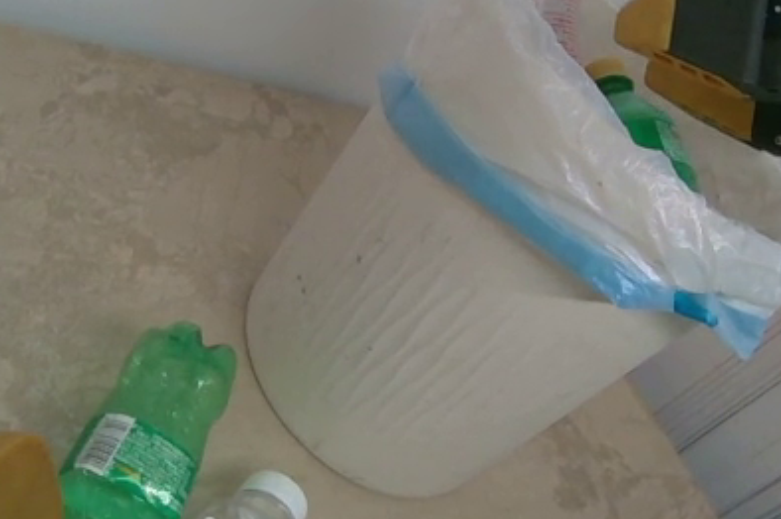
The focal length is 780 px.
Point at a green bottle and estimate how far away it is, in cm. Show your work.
Position in the image: (127, 474)
Opposite edges: (64, 463), (181, 511)
Size in the image = sqrt((181 - 64)^2 + (511 - 463)^2) = 126 px
Actual size: about 6.0 cm
Distance from the camera = focal length * actual size / size in the image = 780 * 6.0 / 126 = 37.1 cm
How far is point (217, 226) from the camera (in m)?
0.600
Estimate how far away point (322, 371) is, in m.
0.475
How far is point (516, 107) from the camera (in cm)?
35.5
